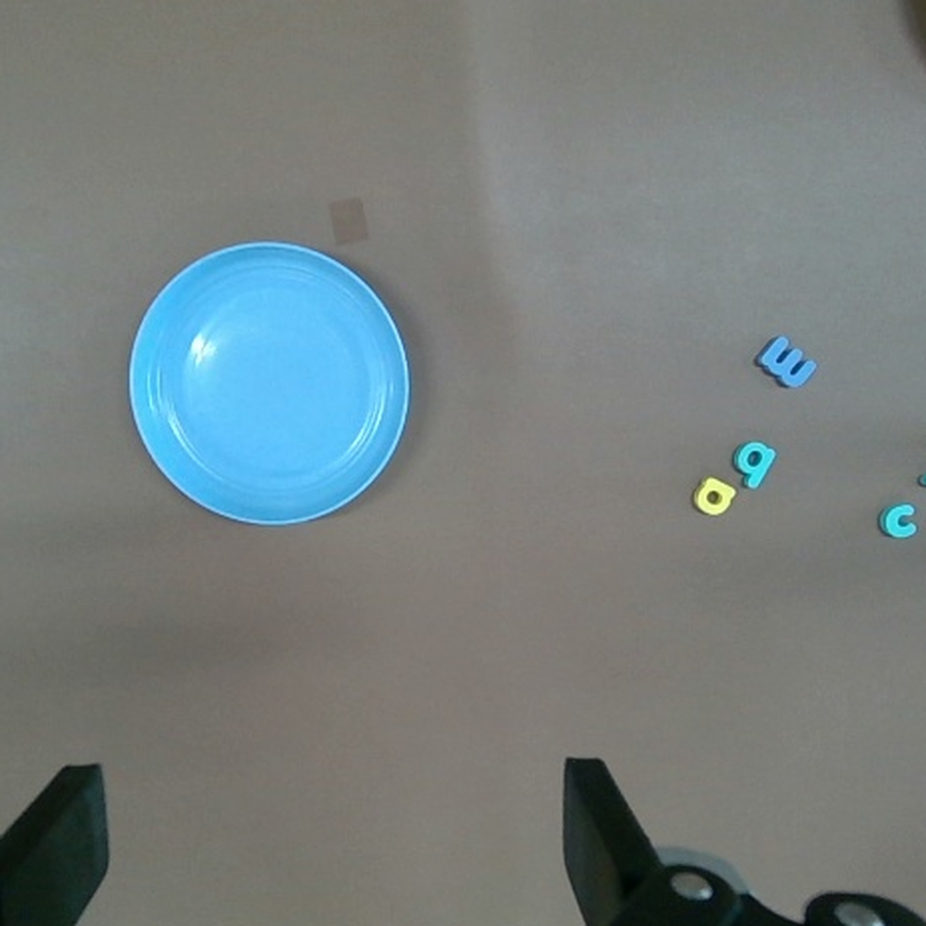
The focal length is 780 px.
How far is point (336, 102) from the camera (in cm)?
53.3
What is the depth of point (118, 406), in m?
0.572
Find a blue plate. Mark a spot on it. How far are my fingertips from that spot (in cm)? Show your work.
Where the fingertips would meet: pixel (338, 776), depth: about 16.4 cm
Blue plate: pixel (268, 374), depth: about 56.0 cm
Ahead = object depth - fingertip depth = 56.0 - 16.4 = 39.6 cm
Right of the fingertips: about -7.6 cm
Down from the fingertips: about -14.1 cm
Straight-line distance = sqrt(ahead^2 + right^2 + down^2) = sqrt(39.6^2 + (-7.6)^2 + (-14.1)^2) = 42.7 cm
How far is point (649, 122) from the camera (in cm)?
53.3
